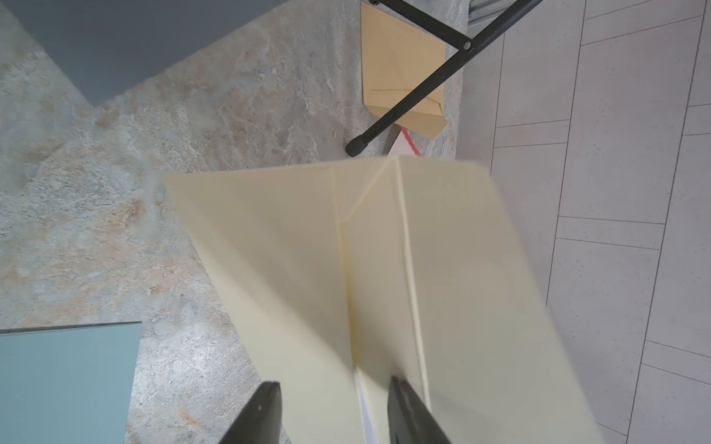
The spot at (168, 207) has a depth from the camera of 8.8 in.
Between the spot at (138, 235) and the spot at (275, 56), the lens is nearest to the spot at (138, 235).
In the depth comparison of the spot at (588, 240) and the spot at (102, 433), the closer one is the spot at (102, 433).
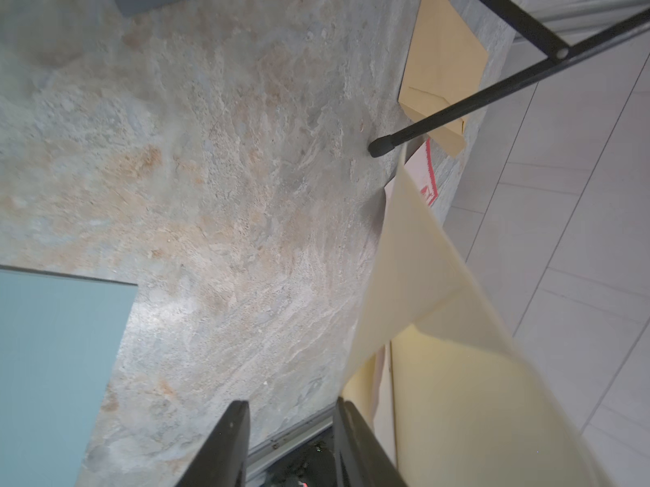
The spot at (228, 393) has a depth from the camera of 11.0 in.
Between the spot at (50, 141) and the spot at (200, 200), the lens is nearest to the spot at (50, 141).
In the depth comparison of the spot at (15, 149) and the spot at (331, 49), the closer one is the spot at (15, 149).
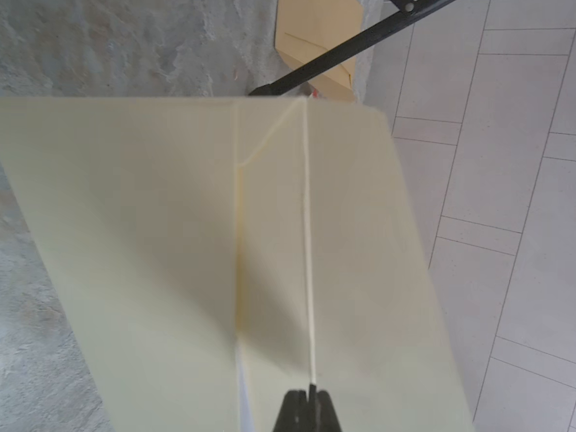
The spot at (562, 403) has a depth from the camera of 19.7 in.
